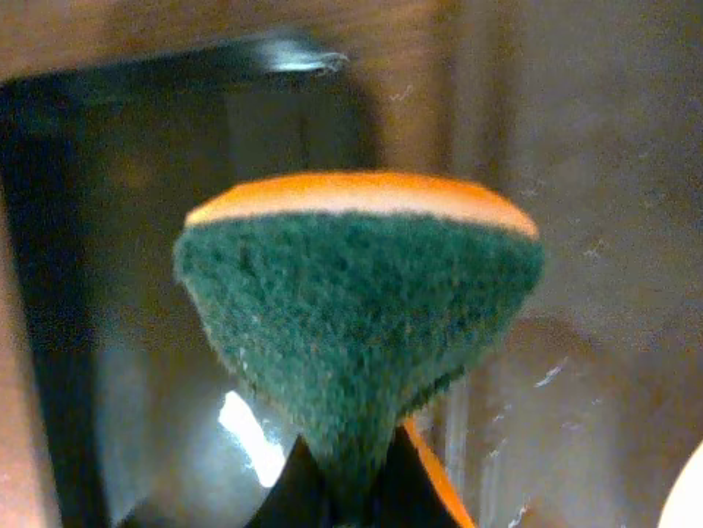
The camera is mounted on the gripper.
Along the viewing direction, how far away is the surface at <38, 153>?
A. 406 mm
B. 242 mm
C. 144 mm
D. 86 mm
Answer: B
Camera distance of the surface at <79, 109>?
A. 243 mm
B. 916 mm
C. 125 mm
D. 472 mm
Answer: A
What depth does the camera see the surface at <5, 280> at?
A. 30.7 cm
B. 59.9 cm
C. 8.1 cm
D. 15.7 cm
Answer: A
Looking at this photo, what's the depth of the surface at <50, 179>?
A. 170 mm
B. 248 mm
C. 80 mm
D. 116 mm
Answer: B
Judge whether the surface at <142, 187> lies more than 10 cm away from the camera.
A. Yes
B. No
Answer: A
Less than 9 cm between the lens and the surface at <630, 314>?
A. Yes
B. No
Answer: B
